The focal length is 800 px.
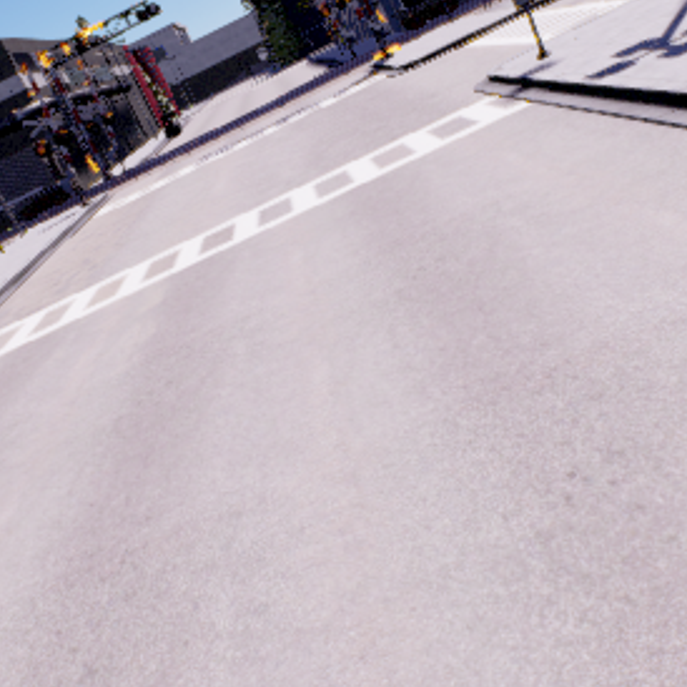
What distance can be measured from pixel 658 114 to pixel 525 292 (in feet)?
15.9

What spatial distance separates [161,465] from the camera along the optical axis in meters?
8.06

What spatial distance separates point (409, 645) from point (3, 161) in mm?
46823

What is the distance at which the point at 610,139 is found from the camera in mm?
11393

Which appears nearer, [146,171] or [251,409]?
[251,409]

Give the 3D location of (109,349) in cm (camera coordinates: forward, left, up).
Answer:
(1297, 390, -6)

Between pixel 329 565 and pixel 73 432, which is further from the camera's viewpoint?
pixel 73 432

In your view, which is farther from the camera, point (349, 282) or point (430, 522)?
point (349, 282)

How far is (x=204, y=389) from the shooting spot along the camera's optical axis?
31.0 feet

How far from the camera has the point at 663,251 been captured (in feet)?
24.9

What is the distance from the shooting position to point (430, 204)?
40.8ft

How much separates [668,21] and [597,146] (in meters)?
6.30

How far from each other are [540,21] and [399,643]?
26414 millimetres

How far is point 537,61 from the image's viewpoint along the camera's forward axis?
18237 mm

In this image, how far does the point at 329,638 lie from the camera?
16.1ft

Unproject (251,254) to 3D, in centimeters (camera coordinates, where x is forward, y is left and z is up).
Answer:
(1464, 174, 170)

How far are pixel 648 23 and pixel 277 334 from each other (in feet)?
37.4

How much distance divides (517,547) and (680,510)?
2.96 feet

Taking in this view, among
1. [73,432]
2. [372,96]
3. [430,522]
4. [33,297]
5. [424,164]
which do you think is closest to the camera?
[430,522]

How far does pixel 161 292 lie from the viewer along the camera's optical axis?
15.1m

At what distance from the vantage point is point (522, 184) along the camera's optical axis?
444 inches

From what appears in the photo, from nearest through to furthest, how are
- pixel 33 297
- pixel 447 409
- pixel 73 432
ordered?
pixel 447 409 < pixel 73 432 < pixel 33 297

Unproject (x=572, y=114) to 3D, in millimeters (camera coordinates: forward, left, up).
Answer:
(13601, -3792, 3911)
